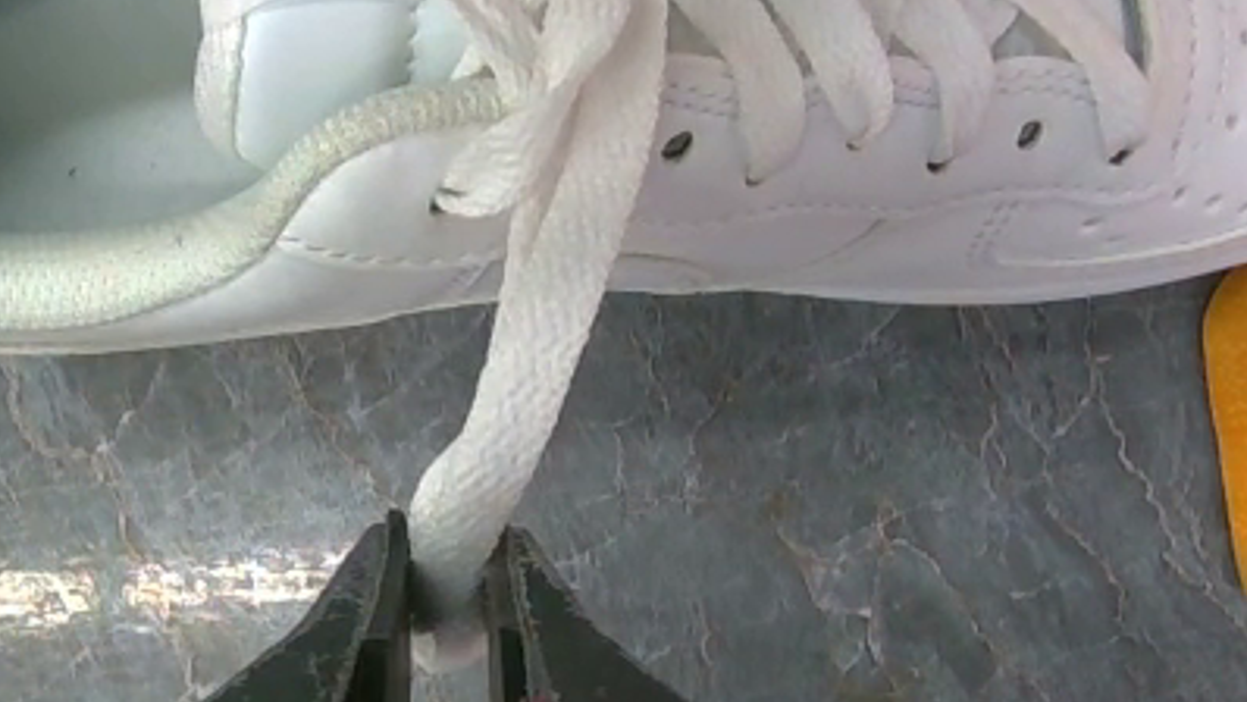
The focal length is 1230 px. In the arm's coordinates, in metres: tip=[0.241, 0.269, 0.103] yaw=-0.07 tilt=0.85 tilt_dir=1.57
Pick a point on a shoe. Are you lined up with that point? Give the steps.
Shoe: at (982, 4)
Where the gripper would land if it went straight down: (446, 563)
Error right in the image ≈ 0.066 m
Error up in the image ≈ 0.068 m
Image right, in the arm's axes = (cos(yaw), sin(yaw)) = (cos(-0.07), sin(-0.07)) = (0.998, -0.070)
Image up, in the arm's axes = (-sin(yaw), cos(yaw)) = (0.070, 0.998)
Move = error right × image right + error up × image up = 0.066 × (0.998, -0.070) + 0.068 × (0.070, 0.998) = (0.071, 0.063) m
Goal = tip + move = (0.241, 0.269) + (0.071, 0.063) = (0.312, 0.332) m
Length of the move = √(0.071² + 0.063²) = 0.095 m
Lined up (within 0.02 m)? 0.095 ≥ 0.02, so no
